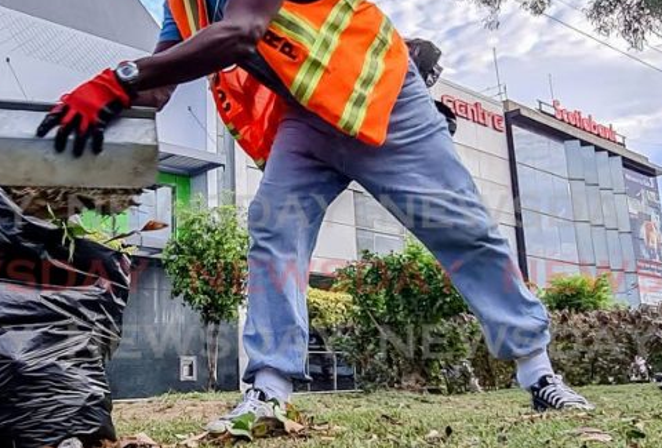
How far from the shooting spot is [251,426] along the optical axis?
7.19 feet

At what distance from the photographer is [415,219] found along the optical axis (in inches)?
108

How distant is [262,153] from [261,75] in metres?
0.56

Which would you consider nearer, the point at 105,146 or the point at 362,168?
the point at 105,146

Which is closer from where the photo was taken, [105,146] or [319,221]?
[105,146]

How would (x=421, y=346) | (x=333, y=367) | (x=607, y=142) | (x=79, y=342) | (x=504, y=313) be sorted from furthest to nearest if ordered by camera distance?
(x=607, y=142), (x=333, y=367), (x=421, y=346), (x=504, y=313), (x=79, y=342)

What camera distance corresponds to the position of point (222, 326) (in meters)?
19.8

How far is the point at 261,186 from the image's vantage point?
2.88 m

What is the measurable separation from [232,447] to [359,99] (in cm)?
113

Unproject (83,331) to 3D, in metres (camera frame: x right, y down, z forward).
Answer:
(-0.60, 0.26, 2.10)

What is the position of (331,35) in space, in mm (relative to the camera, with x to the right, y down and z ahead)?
(1, -585, 2667)

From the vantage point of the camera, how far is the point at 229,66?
253 centimetres

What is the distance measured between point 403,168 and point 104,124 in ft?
3.37

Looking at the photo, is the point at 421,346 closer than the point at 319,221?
No

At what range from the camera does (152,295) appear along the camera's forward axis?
19177mm

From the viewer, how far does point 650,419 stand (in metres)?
2.41

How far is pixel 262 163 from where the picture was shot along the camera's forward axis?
322 cm

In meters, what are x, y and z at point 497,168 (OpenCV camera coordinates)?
(5.89, -2.00, 31.59)

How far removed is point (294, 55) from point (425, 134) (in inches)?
20.6

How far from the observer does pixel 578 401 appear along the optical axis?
275 centimetres

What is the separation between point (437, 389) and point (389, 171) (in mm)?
4230

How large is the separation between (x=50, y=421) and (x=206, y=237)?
13254 mm

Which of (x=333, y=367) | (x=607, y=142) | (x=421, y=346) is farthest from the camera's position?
(x=607, y=142)
